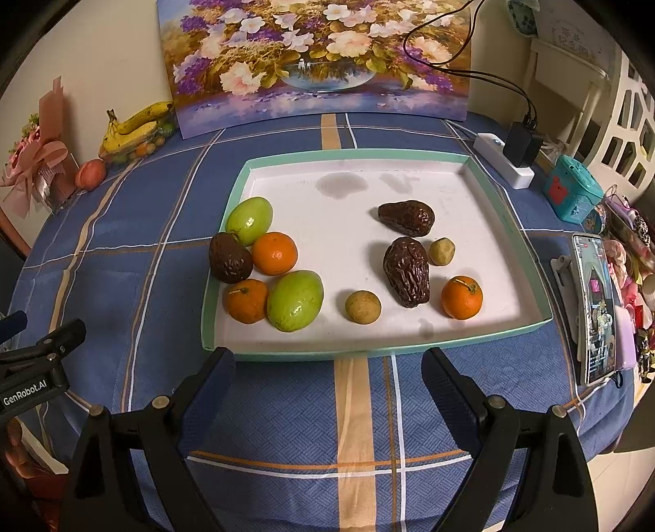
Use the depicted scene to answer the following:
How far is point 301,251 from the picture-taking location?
0.23 meters

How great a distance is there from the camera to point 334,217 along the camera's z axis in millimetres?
250

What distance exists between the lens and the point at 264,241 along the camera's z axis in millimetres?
200

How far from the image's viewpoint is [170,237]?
25.7 cm

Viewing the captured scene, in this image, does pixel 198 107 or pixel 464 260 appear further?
pixel 198 107

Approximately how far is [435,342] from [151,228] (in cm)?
34.4

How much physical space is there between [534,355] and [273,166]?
351 millimetres

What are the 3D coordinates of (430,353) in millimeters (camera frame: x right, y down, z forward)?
(43, 30, 95)

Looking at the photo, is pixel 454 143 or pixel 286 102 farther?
pixel 286 102

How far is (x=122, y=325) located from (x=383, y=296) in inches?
10.62

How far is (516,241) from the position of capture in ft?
0.66

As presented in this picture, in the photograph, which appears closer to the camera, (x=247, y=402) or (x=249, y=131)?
(x=247, y=402)

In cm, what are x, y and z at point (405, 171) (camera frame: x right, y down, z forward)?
(10.0, -14.0, 28.7)

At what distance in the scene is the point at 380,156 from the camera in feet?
0.91

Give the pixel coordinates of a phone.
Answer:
(594, 303)

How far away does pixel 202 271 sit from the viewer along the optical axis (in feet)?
0.75

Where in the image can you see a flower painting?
[319, 57]

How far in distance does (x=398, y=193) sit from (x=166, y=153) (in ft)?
1.47

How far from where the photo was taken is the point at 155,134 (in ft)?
1.22
